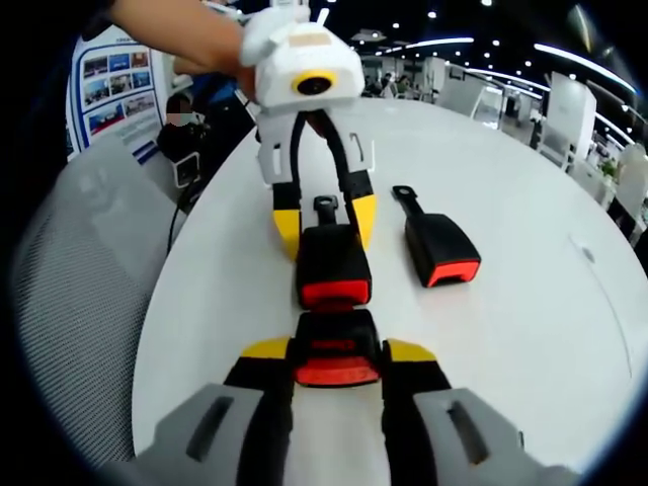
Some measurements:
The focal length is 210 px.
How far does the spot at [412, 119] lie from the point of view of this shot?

It's about 64.6 centimetres away.

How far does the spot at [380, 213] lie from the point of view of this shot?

It's about 23.4 centimetres away.

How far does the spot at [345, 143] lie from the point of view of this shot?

It's about 16.3 centimetres away.

